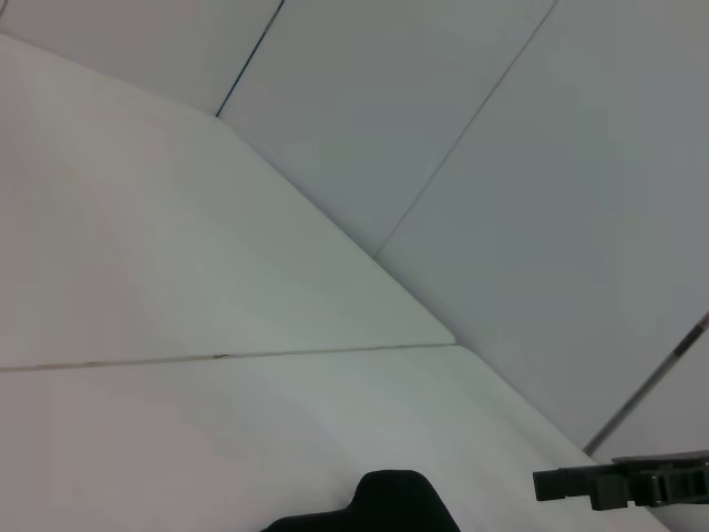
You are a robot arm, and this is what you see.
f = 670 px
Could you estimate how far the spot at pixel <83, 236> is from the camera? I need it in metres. Close to 0.527 m.
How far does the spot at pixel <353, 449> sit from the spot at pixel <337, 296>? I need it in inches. The distance is about 10.8 in.
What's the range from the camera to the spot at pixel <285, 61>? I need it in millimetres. The spot at pixel <285, 61> sits about 1069 mm away.
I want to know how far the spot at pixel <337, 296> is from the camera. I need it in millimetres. Around 753 mm.
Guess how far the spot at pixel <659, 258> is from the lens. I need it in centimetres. Roughly 78.1 cm from the viewpoint.
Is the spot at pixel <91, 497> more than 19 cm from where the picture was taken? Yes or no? Yes.
